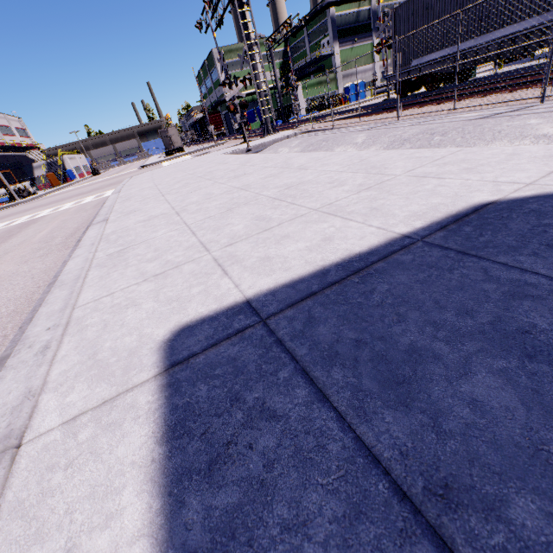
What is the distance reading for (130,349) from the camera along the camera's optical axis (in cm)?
168

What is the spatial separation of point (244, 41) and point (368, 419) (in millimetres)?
20518

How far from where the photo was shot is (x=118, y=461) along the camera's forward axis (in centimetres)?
107

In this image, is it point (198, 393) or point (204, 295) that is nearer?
point (198, 393)

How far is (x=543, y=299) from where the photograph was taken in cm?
124

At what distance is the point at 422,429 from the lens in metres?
0.90

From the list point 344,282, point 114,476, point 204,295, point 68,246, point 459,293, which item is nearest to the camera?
point 114,476

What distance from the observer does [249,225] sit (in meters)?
3.17

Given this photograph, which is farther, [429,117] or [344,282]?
[429,117]

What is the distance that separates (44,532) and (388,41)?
89.2ft

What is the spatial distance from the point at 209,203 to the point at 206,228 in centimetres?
144

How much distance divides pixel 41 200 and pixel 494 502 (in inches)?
1286

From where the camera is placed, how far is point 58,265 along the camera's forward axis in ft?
15.5

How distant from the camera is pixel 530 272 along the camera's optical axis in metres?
1.41

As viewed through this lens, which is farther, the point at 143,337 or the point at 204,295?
the point at 204,295

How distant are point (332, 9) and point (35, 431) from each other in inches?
2409

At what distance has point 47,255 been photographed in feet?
18.3

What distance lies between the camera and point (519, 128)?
4.66m

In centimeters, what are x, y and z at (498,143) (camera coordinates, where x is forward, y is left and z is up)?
(467, -376, 226)

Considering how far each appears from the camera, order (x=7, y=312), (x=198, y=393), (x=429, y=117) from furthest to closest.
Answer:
(x=429, y=117) → (x=7, y=312) → (x=198, y=393)

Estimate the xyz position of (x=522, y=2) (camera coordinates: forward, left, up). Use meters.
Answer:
(9.47, -8.42, 9.39)

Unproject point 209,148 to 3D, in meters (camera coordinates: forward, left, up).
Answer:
(32.41, 7.85, 15.04)

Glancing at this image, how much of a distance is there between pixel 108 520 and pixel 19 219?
62.2 feet
